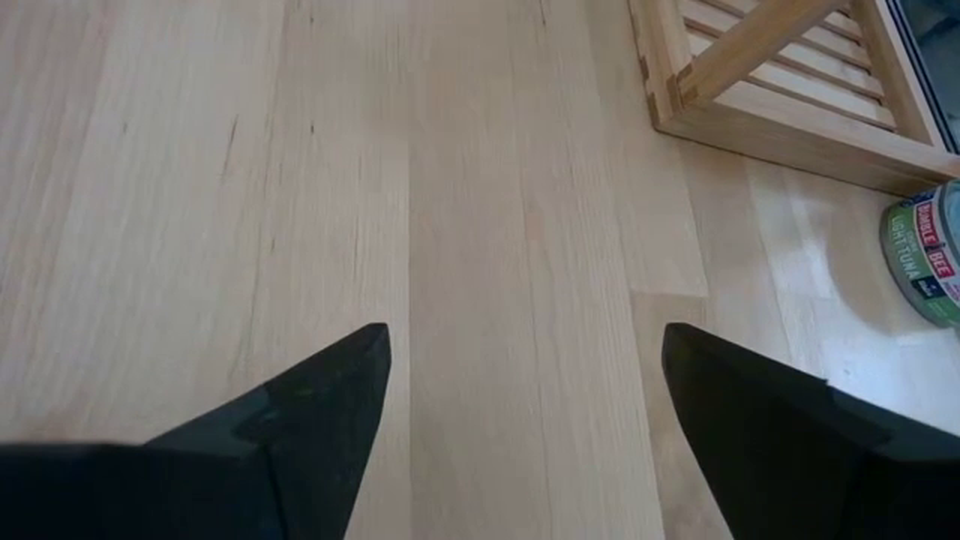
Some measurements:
<question>Work out how far left or right the tuna can at pixel 921,219 is from the claw. Reply in plain English.</question>
<answer>24.9 centimetres to the right or so.</answer>
<question>Estimate depth: the tuna can at pixel 921,219. Reply in plain English.</question>
<answer>The tuna can at pixel 921,219 sits about 28.4 centimetres away.</answer>
